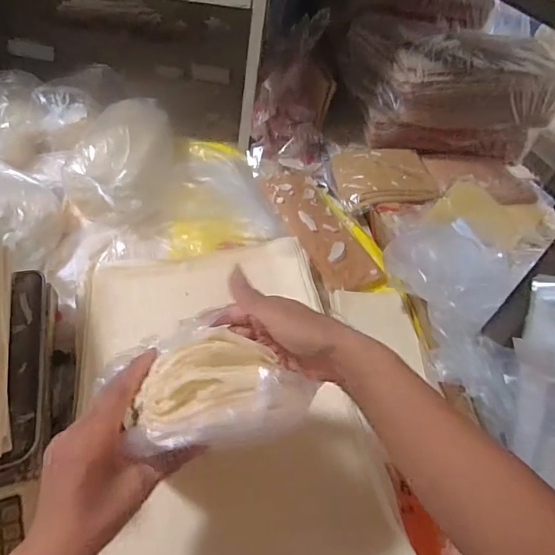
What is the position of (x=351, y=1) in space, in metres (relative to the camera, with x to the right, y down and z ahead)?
(0.189, -0.710, 0.979)

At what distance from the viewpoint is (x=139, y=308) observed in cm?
63.4

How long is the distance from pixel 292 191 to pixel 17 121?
57.2 centimetres

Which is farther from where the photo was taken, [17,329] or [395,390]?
[17,329]

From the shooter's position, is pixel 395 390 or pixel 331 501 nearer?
pixel 395 390

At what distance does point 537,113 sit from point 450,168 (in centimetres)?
25.6

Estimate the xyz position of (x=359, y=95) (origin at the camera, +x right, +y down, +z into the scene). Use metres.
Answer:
(0.190, -0.431, 0.930)

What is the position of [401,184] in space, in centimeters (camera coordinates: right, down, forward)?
(25.0, -19.8, 84.8)

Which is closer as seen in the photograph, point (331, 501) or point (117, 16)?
point (331, 501)

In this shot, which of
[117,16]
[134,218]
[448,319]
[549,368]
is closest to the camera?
[549,368]

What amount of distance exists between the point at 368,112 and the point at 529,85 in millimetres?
335

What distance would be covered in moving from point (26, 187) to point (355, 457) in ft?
2.002

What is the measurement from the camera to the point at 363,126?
94.0 centimetres

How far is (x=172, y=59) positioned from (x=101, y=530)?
4.067ft

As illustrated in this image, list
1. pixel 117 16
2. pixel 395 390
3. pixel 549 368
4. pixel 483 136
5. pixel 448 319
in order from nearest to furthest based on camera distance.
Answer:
pixel 395 390 < pixel 549 368 < pixel 448 319 < pixel 483 136 < pixel 117 16

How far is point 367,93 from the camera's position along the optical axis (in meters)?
0.906

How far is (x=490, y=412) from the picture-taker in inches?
21.47

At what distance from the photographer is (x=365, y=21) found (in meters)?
0.925

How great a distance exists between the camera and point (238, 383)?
1.116 feet

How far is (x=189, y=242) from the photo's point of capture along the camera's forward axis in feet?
2.400

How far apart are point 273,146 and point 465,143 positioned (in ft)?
1.465

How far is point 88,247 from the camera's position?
0.689m

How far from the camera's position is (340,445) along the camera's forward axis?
53.8 centimetres
